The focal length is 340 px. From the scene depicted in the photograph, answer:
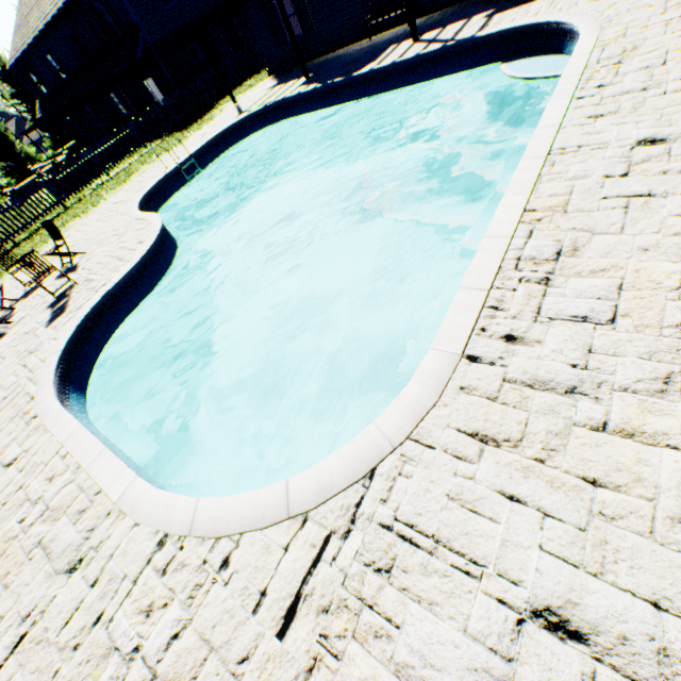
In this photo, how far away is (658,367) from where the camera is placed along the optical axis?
8.04ft

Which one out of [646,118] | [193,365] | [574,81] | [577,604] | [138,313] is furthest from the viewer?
[193,365]

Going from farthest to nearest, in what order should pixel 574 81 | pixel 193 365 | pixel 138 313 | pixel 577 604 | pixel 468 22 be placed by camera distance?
pixel 468 22
pixel 193 365
pixel 138 313
pixel 574 81
pixel 577 604

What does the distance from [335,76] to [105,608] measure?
1538cm

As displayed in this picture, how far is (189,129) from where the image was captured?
17.2 meters

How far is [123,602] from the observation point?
2824 millimetres

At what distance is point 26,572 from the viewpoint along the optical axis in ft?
11.1

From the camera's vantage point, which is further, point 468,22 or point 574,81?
point 468,22

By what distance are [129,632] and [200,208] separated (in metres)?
14.1

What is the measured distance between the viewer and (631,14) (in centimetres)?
638

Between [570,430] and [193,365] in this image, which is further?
[193,365]

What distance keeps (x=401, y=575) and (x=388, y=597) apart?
0.49ft

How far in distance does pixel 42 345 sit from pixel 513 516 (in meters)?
8.57

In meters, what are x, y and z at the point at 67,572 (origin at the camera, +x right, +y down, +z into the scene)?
(-2.58, 2.19, 3.21)

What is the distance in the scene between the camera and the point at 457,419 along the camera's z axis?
2.76 m

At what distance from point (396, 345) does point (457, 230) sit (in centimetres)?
332

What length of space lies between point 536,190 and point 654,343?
8.07 feet

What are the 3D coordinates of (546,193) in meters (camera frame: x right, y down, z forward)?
(2.47, -1.77, 4.09)

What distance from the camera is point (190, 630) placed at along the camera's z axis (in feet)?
8.20

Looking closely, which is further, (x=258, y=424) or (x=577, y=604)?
(x=258, y=424)

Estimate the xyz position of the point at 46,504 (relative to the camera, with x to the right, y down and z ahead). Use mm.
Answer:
(-3370, 1883, 3900)

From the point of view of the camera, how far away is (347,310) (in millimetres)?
7945

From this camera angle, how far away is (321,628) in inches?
87.4
